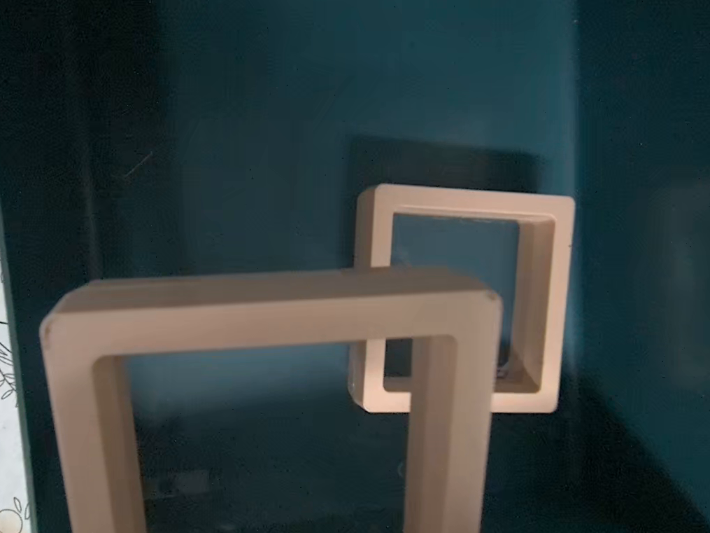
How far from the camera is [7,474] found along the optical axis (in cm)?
14.2

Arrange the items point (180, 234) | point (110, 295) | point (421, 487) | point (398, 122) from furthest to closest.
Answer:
point (398, 122) > point (180, 234) > point (421, 487) > point (110, 295)

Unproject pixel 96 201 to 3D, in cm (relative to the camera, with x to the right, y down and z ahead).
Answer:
(-8.8, -2.1, 14.9)

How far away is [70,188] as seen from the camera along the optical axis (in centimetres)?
13.8

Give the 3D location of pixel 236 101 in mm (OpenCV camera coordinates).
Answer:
(-42, -53, 161)

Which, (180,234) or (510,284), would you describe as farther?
(510,284)

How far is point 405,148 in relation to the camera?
178 mm

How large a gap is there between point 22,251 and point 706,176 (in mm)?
188

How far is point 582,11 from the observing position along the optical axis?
19.2cm

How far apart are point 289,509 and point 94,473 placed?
11.8cm

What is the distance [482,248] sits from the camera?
0.186 meters

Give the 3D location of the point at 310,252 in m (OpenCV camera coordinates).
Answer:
(-0.017, -0.004, 0.169)

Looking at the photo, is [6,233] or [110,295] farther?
[6,233]

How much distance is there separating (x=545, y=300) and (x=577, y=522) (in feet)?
0.251

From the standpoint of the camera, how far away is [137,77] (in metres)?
0.153

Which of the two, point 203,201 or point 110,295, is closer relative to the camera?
point 110,295

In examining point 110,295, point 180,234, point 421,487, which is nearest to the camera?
point 110,295

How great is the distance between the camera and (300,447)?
0.553ft

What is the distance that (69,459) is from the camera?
64 mm

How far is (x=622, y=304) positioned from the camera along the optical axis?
0.182 metres

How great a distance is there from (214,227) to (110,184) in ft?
0.124

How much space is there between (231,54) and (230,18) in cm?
1.1

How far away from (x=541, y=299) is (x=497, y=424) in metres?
0.048
